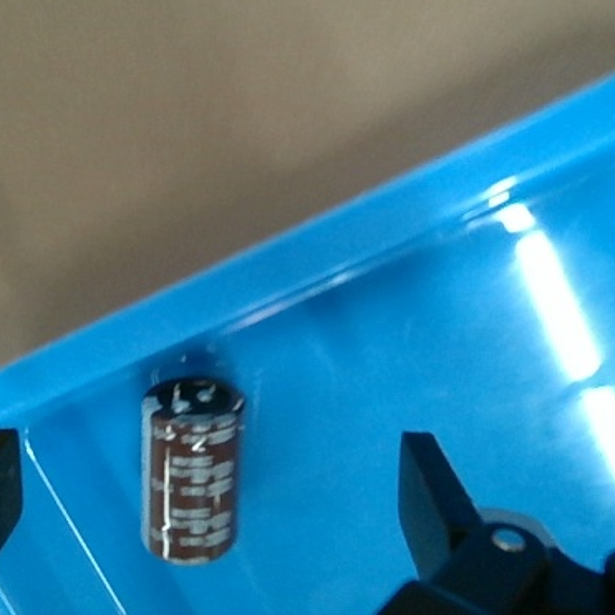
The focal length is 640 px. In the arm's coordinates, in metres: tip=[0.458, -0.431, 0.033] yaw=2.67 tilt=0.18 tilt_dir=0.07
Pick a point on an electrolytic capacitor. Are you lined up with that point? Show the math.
Electrolytic capacitor: pixel (196, 468)
Where the gripper would land: (223, 433)
Offset right in the image ≈ -0.008 m
Offset up in the image ≈ -0.010 m
Image right, in the arm's axes = (cos(yaw), sin(yaw)) = (cos(2.67), sin(2.67)) = (-0.891, 0.454)
Image up, in the arm's axes = (-sin(yaw), cos(yaw)) = (-0.454, -0.891)
Move = offset right × image right + offset up × image up = -0.008 × (-0.891, 0.454) + (-0.010) × (-0.454, -0.891) = (0.012, 0.005) m
Goal = tip + move = (0.458, -0.431) + (0.012, 0.005) = (0.470, -0.426) m
Length of the move = √(0.012² + 0.005²) = 0.013 m
Lined up (within 0.02 m)? 0.013 < 0.02, so yes
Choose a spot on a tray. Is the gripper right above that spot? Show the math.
Tray: pixel (413, 367)
Where the gripper would land: (223, 433)
Offset right in the image ≈ 0.054 m
Offset up in the image ≈ 0.014 m
Image right, in the arm's axes = (cos(yaw), sin(yaw)) = (cos(2.67), sin(2.67)) = (-0.891, 0.454)
Image up, in the arm's axes = (-sin(yaw), cos(yaw)) = (-0.454, -0.891)
Move = offset right × image right + offset up × image up = 0.054 × (-0.891, 0.454) + 0.014 × (-0.454, -0.891) = (-0.054, 0.012) m
Goal = tip + move = (0.458, -0.431) + (-0.054, 0.012) = (0.404, -0.419) m
Length of the move = √((-0.054)² + 0.012²) = 0.055 m
Lined up (within 0.02 m)? 0.055 ≥ 0.02, so no
